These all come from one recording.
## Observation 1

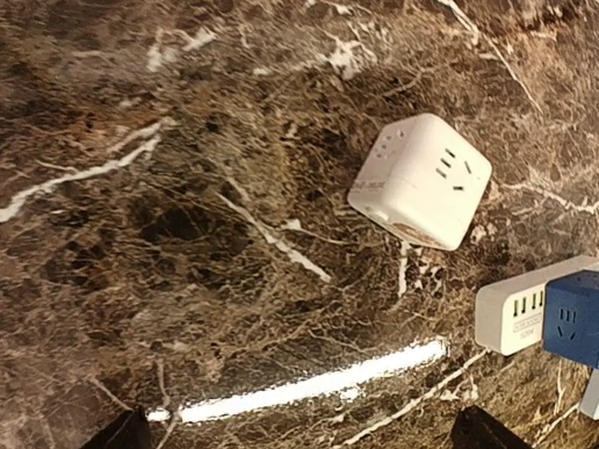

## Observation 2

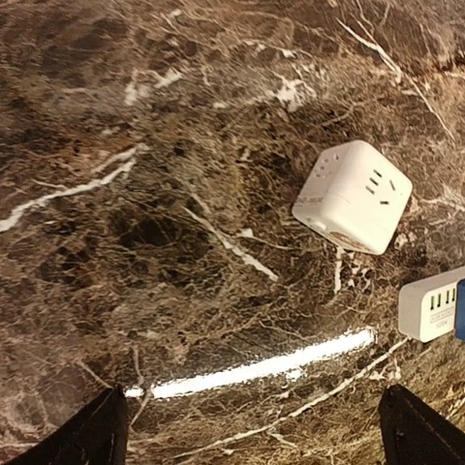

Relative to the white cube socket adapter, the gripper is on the left.
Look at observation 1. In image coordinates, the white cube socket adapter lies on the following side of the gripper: right.
